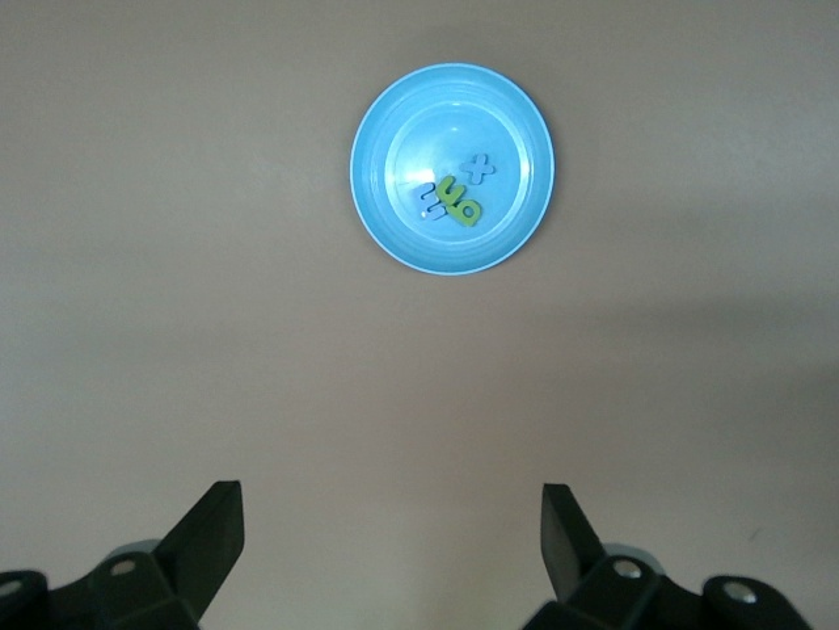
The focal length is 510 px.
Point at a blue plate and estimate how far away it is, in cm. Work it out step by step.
Pixel: (452, 151)
Opposite edges: (452, 63), (452, 273)
Size in pixels = 273 - 63 = 210 px
Real size ≈ 19.9 cm
Distance = focal length * real size / size in pixels = 510 * 19.9 / 210 = 48.3 cm
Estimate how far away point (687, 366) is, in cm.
53.2
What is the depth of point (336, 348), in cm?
58.2
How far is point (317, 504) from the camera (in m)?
0.634
